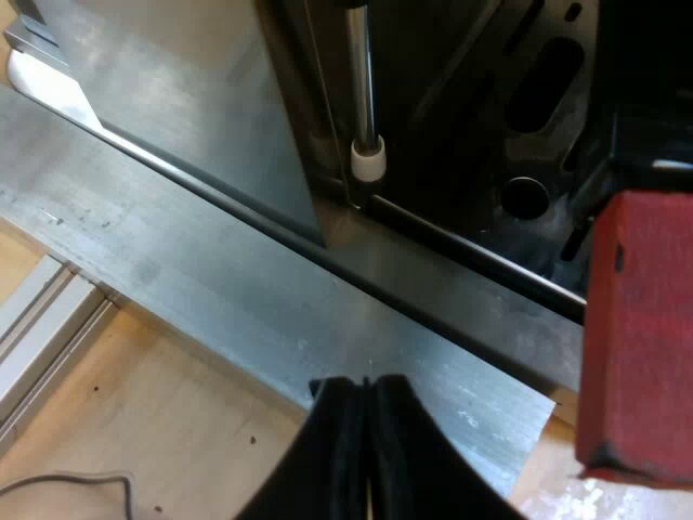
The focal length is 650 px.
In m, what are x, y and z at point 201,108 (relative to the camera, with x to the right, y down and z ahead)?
(-0.051, -0.056, 0.221)

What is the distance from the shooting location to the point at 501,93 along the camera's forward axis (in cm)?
28.1

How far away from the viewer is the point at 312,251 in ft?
0.86

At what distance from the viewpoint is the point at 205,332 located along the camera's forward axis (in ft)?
0.82

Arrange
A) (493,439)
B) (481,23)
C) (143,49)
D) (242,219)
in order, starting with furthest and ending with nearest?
(481,23)
(242,219)
(493,439)
(143,49)

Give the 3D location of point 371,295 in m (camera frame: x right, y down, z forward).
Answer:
(0.007, 0.007, 0.255)

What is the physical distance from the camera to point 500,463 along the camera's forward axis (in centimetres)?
22.8

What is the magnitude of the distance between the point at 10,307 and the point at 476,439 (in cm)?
20.1

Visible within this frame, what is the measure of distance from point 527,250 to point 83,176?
0.18 metres

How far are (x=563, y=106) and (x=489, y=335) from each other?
0.10 meters

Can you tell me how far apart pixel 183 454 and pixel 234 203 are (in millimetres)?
110

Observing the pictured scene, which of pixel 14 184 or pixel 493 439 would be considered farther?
pixel 14 184

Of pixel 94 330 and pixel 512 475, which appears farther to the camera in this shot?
pixel 94 330

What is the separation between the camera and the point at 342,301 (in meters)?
0.25

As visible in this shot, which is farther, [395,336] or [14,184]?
[14,184]

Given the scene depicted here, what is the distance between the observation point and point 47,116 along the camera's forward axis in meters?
0.29

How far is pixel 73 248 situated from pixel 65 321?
3.4 cm

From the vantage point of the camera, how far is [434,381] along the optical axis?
24.0cm

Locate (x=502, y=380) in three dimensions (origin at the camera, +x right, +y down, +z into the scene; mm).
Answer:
(54, 38, 239)

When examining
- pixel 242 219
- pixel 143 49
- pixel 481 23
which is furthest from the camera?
pixel 481 23

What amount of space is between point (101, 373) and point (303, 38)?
0.621 feet

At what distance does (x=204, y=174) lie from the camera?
269 millimetres

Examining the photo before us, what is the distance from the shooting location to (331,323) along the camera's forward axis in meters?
0.25
